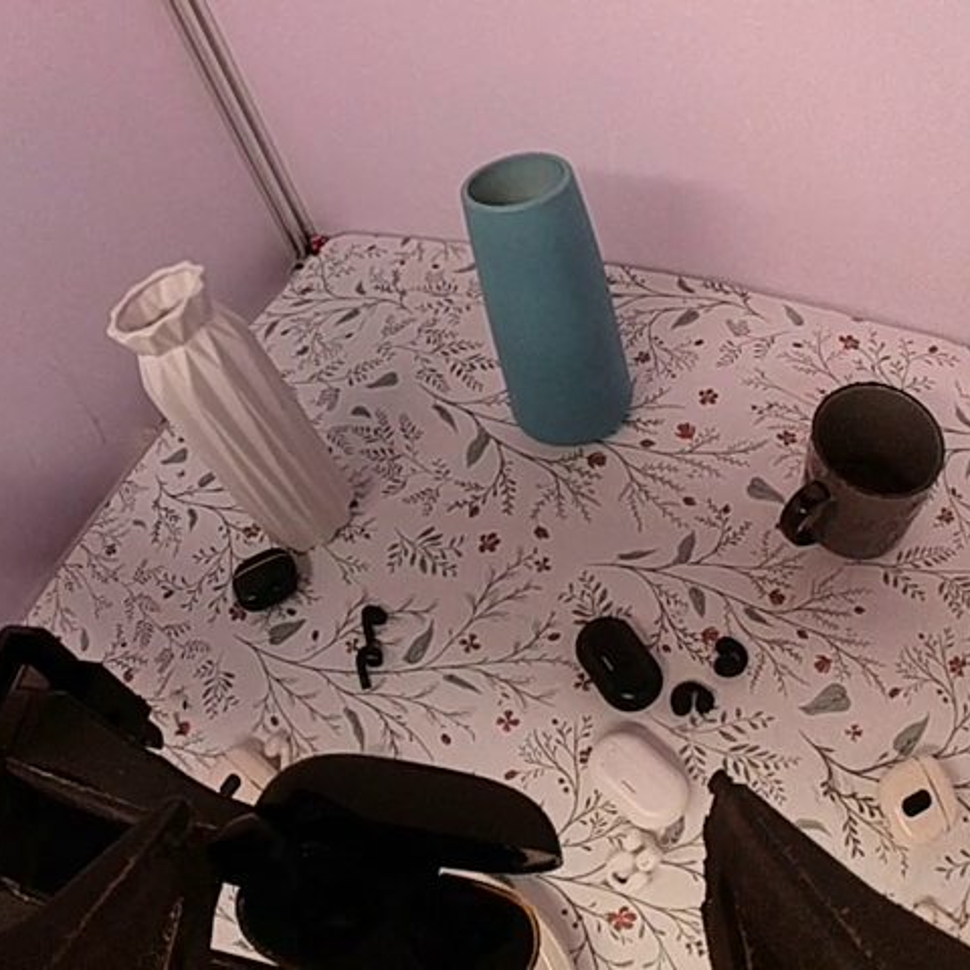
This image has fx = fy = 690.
Operator: Between the claim that the white ribbed vase at x=211, y=378 is further left than the black mug at x=876, y=455 and the claim that the black mug at x=876, y=455 is further left than the white ribbed vase at x=211, y=378, which is correct, the second claim or the first claim?
Robot: The first claim
Operator: Slicing the image top to bottom at a point between the white ribbed vase at x=211, y=378 and the black mug at x=876, y=455, would the black mug at x=876, y=455 be in the left or right half?
Robot: Right
